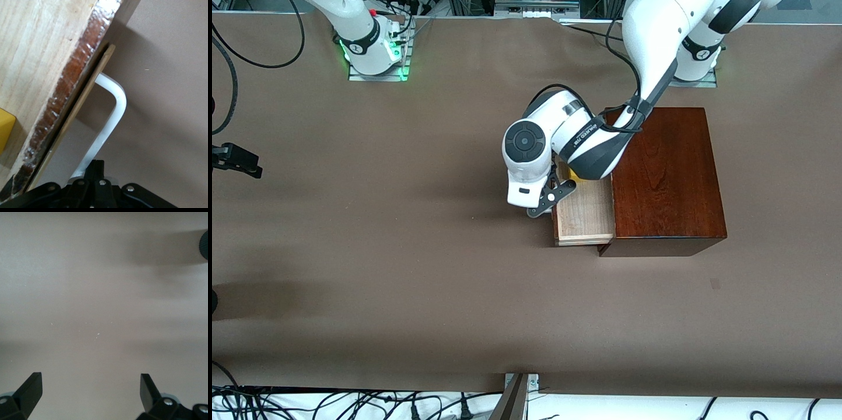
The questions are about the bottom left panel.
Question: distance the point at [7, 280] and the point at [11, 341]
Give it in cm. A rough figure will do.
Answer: Around 20 cm.

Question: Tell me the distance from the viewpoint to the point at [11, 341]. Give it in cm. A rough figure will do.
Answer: Approximately 55 cm.

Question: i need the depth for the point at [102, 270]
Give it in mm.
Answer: 514 mm or so.

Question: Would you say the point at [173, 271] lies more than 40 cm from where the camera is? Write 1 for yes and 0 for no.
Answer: 1

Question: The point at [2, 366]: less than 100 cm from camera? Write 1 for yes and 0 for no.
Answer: 1

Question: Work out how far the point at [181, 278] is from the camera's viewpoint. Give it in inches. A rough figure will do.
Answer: About 20 in.

